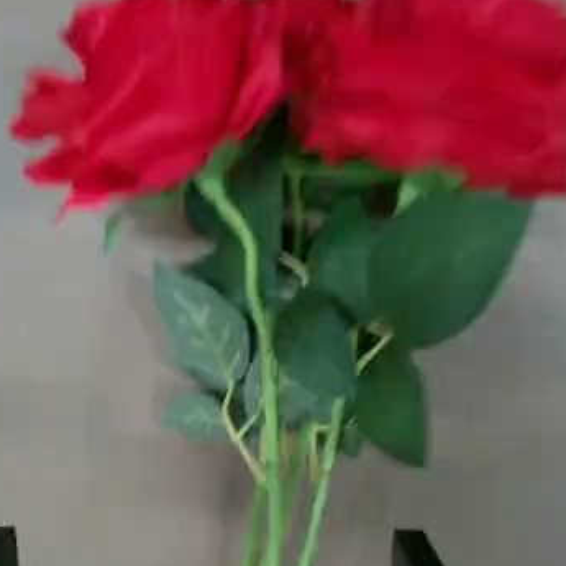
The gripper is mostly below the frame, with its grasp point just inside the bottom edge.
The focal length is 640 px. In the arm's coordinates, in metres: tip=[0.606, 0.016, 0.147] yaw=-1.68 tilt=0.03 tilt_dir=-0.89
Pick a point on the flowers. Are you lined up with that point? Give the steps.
Flowers: at (289, 94)
Where the gripper would land: (221, 427)
Offset right in the picture ~ 0.024 m
Offset up in the picture ~ 0.118 m
Picture right, in the arm's axes = (cos(yaw), sin(yaw)) = (cos(-1.68), sin(-1.68)) = (-0.109, -0.994)
Picture up, in the arm's axes = (-sin(yaw), cos(yaw)) = (0.994, -0.109)
Move = offset right * picture right + offset up * picture up = 0.024 * (-0.109, -0.994) + 0.118 * (0.994, -0.109) = (0.115, -0.037) m
Goal = tip + move = (0.606, 0.016) + (0.115, -0.037) = (0.721, -0.021) m
Length of the move = sqrt(0.115**2 + (-0.037)**2) = 0.121 m
Lined up (within 0.02 m)? 0.121 >= 0.02, so no
